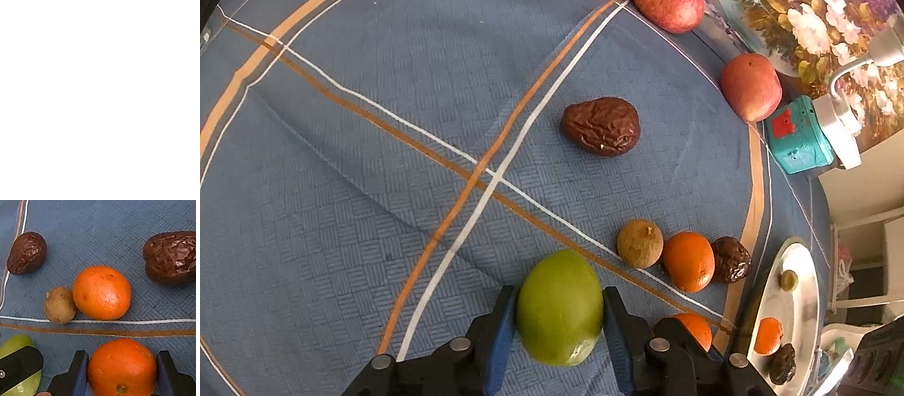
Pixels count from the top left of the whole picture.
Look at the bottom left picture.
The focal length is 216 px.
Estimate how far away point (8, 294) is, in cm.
19.3
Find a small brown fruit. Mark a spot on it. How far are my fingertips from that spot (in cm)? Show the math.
Where the fingertips would meet: pixel (122, 360), depth ≈ 12.9 cm
Small brown fruit: pixel (60, 304), depth ≈ 14.3 cm
Ahead = object depth - fingertip depth = 14.3 - 12.9 = 1.4 cm
Right of the fingertips ≈ -4.2 cm
Down from the fingertips ≈ -3.4 cm
Distance = sqrt(ahead^2 + right^2 + down^2) = sqrt(1.4^2 + (-4.2)^2 + (-3.4)^2) = 5.6 cm
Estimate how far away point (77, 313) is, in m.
0.16
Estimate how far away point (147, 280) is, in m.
0.14
